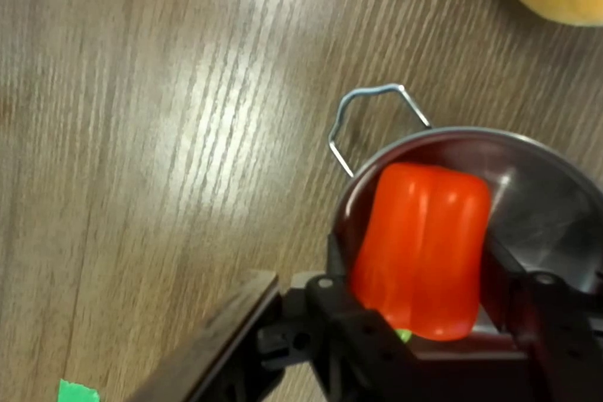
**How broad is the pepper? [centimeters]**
3.9

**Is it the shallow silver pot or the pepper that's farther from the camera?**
shallow silver pot

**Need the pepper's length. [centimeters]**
5.6

